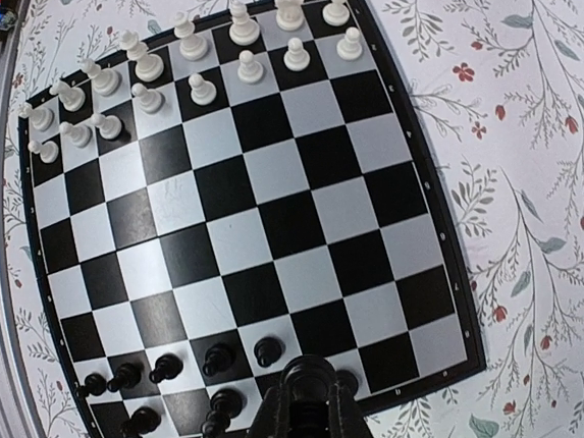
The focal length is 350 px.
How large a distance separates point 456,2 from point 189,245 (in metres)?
0.272

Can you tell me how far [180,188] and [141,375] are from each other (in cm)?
12.1

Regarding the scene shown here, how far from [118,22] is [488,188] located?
312mm

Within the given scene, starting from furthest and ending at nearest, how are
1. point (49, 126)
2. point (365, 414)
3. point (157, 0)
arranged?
point (157, 0)
point (49, 126)
point (365, 414)

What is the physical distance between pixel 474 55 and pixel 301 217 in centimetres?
18.2

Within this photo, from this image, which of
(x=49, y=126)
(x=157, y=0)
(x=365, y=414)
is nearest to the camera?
(x=365, y=414)

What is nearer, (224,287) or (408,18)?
(224,287)

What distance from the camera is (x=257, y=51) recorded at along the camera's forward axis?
0.206 metres

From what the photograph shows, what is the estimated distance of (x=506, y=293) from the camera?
0.203 meters

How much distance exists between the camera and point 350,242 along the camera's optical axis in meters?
0.194

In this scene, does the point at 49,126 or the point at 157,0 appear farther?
the point at 157,0

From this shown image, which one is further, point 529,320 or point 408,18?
point 408,18

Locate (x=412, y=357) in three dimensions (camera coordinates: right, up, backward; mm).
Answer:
(71, -82, -187)

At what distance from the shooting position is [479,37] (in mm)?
219

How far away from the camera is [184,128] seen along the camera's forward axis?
20.3cm

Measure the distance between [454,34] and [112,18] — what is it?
0.905 ft

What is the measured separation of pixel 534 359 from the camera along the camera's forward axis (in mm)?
198

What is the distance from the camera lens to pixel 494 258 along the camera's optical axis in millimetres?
206

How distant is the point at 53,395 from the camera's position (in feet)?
0.686

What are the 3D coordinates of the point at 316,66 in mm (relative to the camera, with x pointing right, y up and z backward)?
(15, 95, -204)

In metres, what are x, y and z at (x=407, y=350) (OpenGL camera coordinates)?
(0.068, -0.078, -0.188)

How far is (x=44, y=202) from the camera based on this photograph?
0.204 metres

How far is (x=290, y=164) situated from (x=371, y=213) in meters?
0.054
